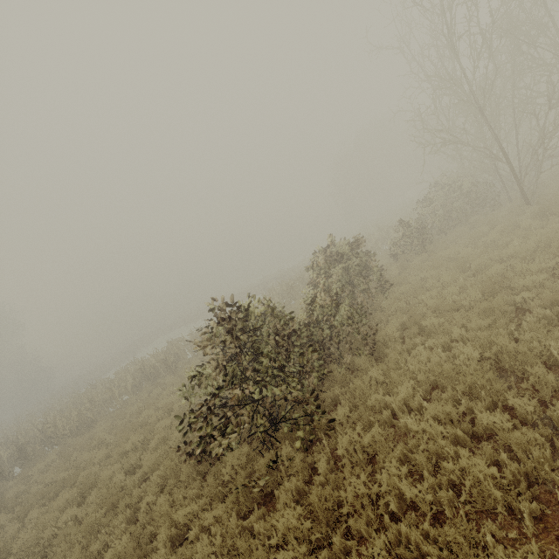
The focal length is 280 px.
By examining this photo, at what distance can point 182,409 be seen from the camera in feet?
38.2

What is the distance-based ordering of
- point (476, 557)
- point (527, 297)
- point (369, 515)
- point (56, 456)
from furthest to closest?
point (56, 456), point (527, 297), point (369, 515), point (476, 557)

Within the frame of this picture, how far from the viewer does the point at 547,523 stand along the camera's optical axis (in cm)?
322

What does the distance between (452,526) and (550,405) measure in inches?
91.0

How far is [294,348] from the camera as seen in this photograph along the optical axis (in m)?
7.29

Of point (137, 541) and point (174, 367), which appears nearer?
point (137, 541)

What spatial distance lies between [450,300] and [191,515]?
345 inches

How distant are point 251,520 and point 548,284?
27.7 ft

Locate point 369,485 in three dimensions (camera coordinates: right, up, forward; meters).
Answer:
(1.31, -3.01, 4.09)

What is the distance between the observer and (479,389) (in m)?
5.04

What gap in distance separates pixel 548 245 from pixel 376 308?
18.7 ft

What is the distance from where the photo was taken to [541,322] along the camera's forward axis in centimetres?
577

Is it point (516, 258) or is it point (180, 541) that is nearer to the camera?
point (180, 541)

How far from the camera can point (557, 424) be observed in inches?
157

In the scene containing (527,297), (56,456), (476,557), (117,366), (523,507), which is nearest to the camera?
(476,557)

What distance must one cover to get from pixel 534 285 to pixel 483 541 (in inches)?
262

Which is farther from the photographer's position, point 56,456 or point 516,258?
point 56,456

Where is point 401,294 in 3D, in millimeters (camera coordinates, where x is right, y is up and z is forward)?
(4918, -617, 11281)

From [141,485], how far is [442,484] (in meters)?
8.19

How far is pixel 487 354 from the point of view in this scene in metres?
5.54
